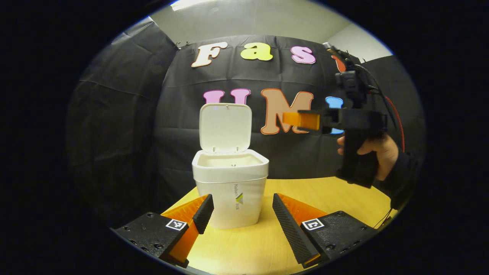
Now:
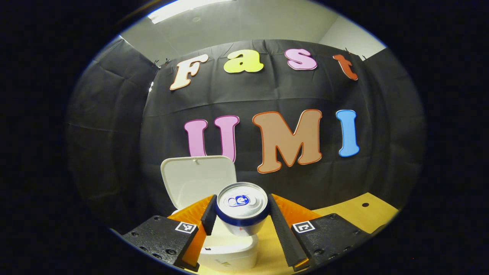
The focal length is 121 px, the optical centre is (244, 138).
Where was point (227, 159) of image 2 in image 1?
[249, 110]
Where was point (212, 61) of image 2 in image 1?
[230, 48]
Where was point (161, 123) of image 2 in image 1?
[180, 93]
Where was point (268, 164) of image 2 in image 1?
[269, 127]
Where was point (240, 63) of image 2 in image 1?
[254, 52]
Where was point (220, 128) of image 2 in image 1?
[234, 97]
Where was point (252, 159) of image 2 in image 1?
[257, 122]
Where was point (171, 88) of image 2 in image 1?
[193, 65]
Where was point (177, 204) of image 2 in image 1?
[203, 141]
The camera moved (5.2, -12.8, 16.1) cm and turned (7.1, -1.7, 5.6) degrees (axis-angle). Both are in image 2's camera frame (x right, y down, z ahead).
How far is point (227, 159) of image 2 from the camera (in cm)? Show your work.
Match in image 1: (249, 110)
Lens distortion: too large to triangulate
Depth ≈ 26.5 cm
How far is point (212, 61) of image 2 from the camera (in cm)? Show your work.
Match in image 1: (230, 48)
Lens distortion: too large to triangulate
Depth ≈ 59.7 cm
